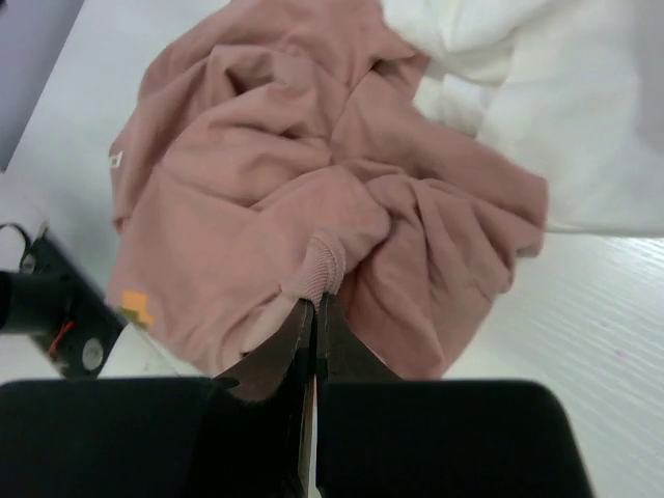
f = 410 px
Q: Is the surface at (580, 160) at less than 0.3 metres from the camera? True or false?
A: True
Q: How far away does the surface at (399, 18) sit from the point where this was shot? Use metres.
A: ~0.26 metres
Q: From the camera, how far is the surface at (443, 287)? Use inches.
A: ~9 inches
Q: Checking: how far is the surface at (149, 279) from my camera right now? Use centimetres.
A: ~27 centimetres
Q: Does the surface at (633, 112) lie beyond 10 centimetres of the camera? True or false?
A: True
